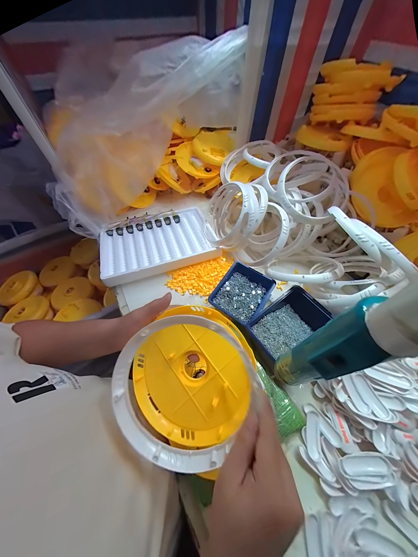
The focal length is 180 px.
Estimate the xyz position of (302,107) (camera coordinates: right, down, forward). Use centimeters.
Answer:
(33.7, -61.7, 65.2)

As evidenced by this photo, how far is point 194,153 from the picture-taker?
698mm

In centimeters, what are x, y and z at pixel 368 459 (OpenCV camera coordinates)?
(26.2, 29.9, 29.7)

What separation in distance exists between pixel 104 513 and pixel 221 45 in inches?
37.24

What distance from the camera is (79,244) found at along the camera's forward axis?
944 millimetres

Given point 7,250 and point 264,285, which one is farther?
point 7,250

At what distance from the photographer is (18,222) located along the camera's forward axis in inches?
34.75

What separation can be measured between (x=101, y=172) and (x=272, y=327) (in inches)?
29.89

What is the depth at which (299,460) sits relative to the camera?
318mm

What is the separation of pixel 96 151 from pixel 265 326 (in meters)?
0.722

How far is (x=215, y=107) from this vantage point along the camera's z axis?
0.696 meters

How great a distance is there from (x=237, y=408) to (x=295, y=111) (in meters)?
0.923

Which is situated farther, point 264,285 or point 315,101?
point 315,101

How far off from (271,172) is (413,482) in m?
0.705

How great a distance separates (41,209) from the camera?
108.4 centimetres

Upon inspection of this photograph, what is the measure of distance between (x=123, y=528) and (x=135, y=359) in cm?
16.5

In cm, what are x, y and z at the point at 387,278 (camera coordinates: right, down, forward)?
(35.3, 0.0, 35.7)

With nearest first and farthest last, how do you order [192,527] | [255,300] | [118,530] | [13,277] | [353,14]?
[118,530] < [192,527] < [255,300] < [353,14] < [13,277]

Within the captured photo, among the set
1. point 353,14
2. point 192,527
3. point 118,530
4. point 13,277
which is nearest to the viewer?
point 118,530

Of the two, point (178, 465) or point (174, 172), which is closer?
point (178, 465)

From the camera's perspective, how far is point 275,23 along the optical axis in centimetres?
45.2

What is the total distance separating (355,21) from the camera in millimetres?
528

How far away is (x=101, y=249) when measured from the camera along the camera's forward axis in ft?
1.898
